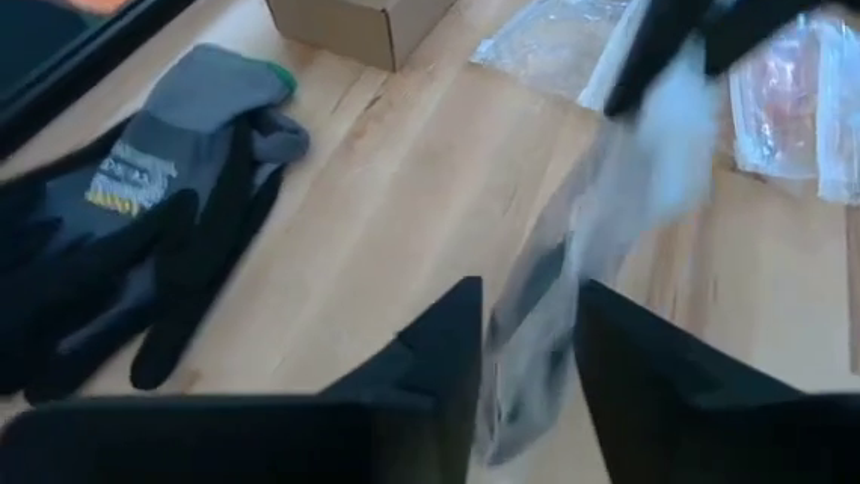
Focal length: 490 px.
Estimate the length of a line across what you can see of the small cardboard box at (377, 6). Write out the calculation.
Actual size ≈ 13.3 cm
Endpoints: (269, 6), (450, 6)
Size in pixels = 450 − 269 = 181 px
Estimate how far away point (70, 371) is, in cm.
22.3
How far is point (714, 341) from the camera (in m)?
0.250
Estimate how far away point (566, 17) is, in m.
0.385
